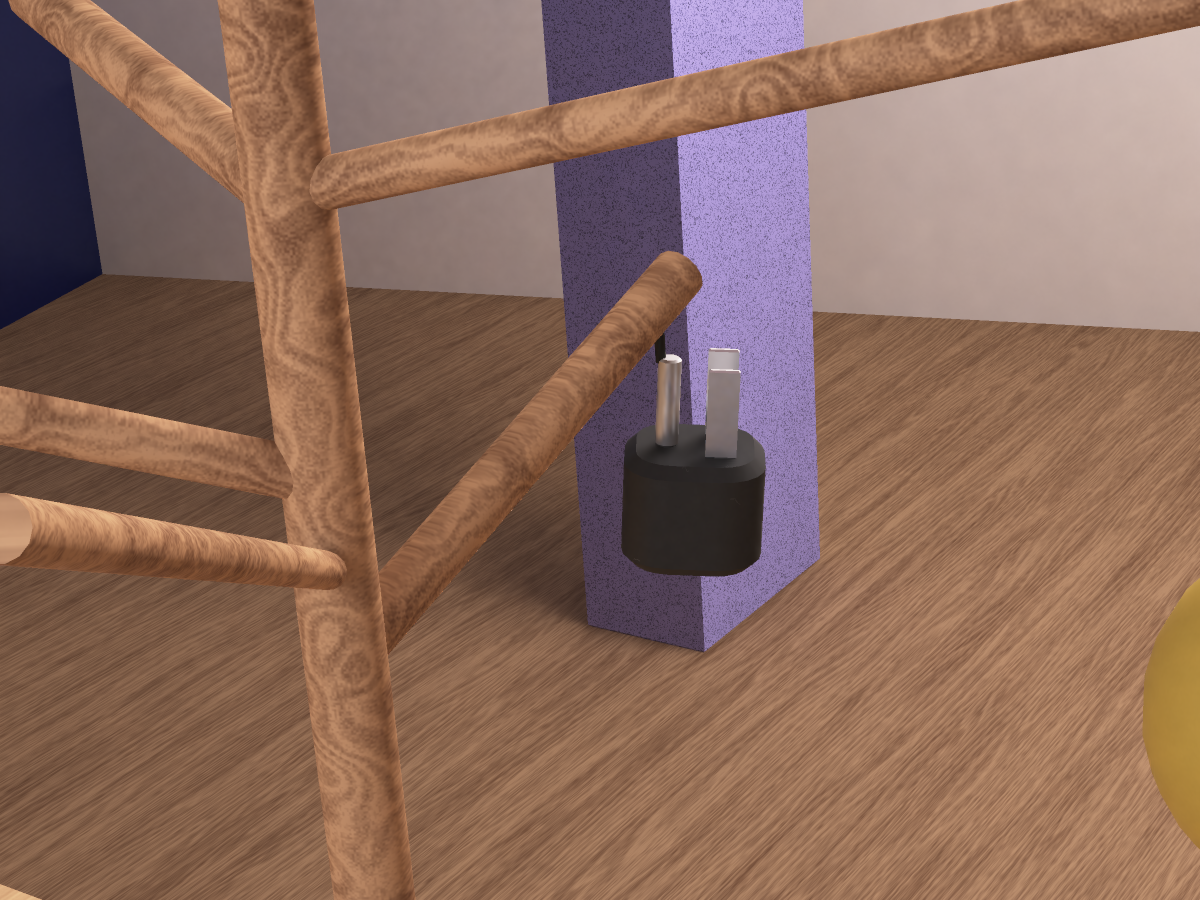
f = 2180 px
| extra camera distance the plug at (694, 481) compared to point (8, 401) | 0.1 m. |
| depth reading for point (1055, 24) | 0.3 m. |
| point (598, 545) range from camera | 2.7 m. |
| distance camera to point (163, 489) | 3.3 m. |
